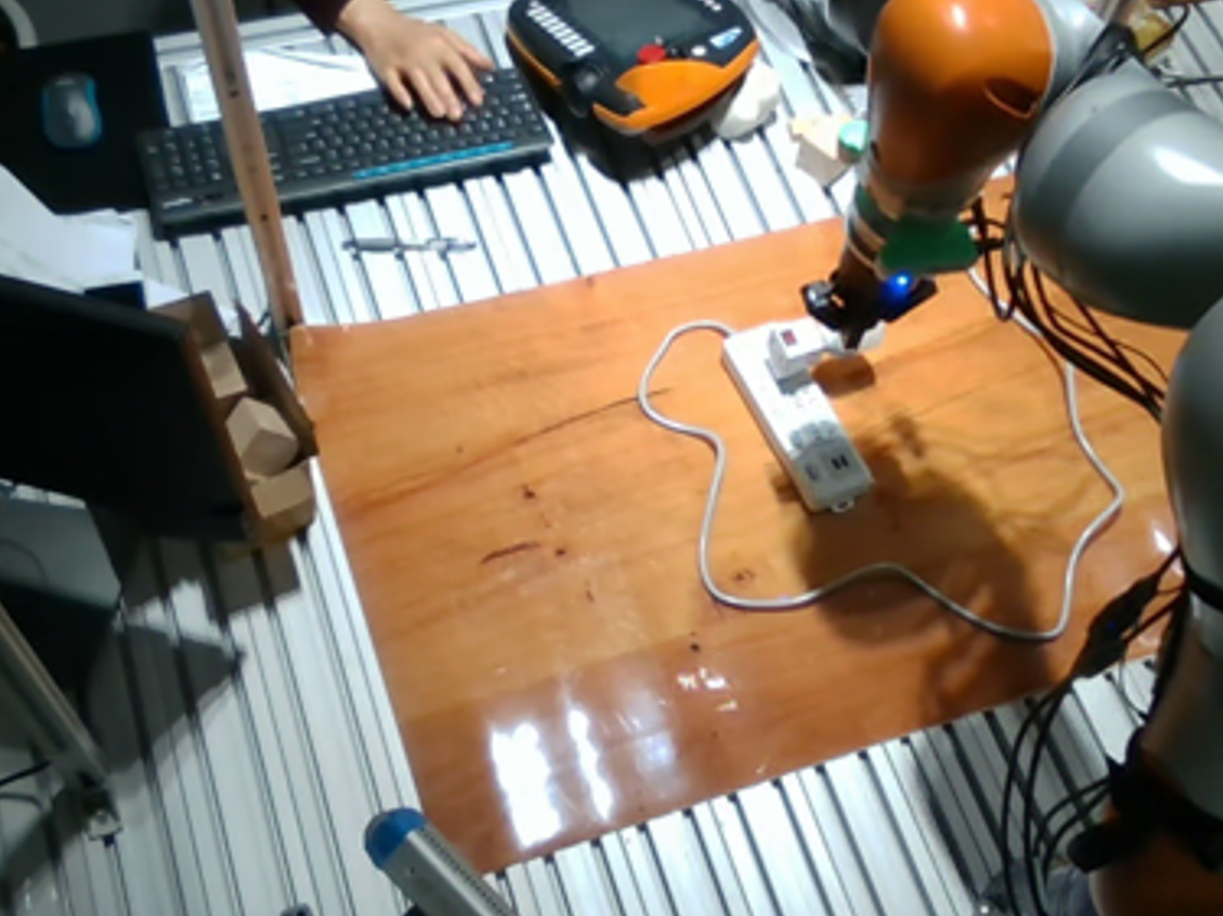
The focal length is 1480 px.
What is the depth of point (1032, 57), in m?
1.008
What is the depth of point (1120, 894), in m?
0.966
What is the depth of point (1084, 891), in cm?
99.5
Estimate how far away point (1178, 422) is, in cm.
78.7
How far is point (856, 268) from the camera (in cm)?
126.2
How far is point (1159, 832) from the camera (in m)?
0.941
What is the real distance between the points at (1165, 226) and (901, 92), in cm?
25.0
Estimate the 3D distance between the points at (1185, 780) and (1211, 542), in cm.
18.8
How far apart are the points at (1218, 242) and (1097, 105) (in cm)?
11.8
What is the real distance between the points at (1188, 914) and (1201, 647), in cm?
17.8
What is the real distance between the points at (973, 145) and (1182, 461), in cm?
35.4
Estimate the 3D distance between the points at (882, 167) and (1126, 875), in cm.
54.5
